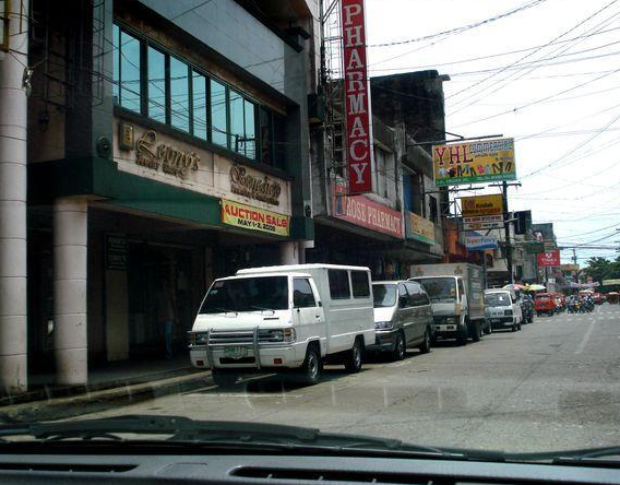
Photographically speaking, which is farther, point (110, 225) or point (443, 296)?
point (443, 296)

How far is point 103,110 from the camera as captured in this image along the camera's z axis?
12.6 m

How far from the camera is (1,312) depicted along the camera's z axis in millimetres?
10886

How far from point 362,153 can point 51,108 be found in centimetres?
1064

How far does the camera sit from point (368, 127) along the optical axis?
20914 mm

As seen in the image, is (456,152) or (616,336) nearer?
(616,336)

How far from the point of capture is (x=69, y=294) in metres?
12.2

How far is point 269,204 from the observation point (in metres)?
19.7

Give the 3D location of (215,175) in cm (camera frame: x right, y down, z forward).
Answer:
(-229, -163, 1693)

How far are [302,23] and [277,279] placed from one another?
1205 centimetres

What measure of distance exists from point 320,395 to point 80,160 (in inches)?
228

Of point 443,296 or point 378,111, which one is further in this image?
point 378,111

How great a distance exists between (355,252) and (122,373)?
61.3 feet

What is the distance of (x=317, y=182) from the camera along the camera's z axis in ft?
71.6

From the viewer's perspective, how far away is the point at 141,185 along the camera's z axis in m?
13.6

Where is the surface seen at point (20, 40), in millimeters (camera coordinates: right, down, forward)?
(-4707, -3271, 11275)

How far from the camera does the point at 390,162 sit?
3172 centimetres

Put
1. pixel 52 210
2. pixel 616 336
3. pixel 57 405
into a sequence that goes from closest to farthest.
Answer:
pixel 57 405 < pixel 52 210 < pixel 616 336

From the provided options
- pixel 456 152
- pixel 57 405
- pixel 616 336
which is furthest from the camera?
pixel 456 152

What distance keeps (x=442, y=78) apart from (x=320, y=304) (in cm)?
3437

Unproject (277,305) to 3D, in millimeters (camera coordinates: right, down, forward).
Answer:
(-579, 1128, 12590)

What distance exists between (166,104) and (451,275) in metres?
11.8

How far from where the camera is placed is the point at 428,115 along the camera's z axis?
44.2 meters
